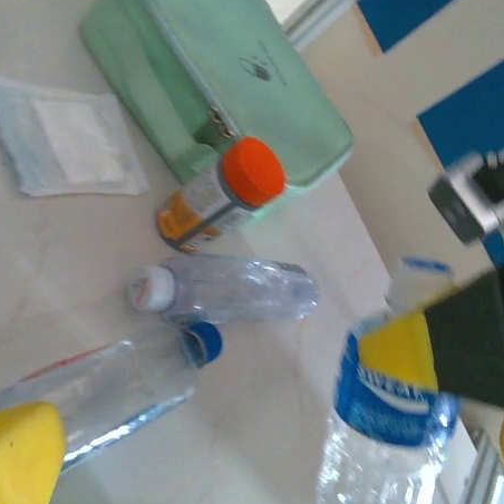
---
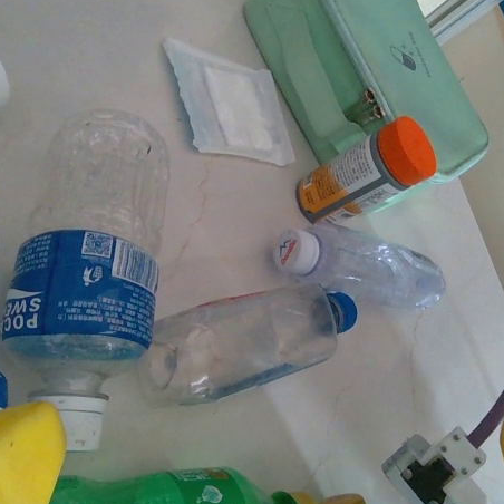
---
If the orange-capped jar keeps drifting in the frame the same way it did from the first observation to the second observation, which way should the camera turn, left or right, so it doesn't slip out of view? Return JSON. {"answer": "right"}
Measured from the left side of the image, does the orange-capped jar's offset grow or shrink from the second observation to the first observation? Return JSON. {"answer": "shrink"}
